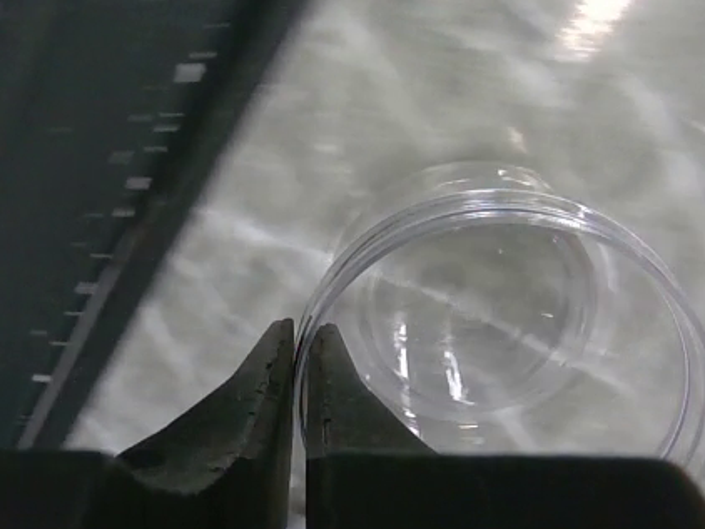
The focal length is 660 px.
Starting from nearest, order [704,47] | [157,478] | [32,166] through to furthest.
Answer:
[157,478]
[704,47]
[32,166]

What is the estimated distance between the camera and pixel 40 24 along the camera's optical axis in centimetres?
18.4

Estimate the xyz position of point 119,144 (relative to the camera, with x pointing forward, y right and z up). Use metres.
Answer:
(0.196, -0.071, 0.036)

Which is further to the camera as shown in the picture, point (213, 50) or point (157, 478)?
point (213, 50)

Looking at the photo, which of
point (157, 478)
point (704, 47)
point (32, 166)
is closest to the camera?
point (157, 478)

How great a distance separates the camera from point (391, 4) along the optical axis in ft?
0.586

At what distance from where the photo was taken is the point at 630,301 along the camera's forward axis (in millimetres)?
202

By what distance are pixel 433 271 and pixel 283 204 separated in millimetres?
51

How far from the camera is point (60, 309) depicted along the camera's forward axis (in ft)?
0.715

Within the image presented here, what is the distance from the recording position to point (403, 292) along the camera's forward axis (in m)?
0.207

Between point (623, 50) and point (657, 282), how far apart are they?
67mm

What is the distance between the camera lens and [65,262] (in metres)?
0.211

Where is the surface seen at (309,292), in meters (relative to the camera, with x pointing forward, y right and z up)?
(0.210, -0.014, -0.009)

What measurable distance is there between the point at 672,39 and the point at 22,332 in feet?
0.724

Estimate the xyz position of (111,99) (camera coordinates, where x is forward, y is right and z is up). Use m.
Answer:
(0.191, -0.071, 0.049)

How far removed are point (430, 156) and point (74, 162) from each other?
108 millimetres

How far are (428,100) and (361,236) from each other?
44 mm

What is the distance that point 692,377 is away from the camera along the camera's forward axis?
209 mm

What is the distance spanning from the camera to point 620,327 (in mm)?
206

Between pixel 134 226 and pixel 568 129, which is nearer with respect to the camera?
pixel 568 129

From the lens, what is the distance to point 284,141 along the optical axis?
19.4 centimetres

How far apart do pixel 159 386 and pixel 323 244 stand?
79 millimetres
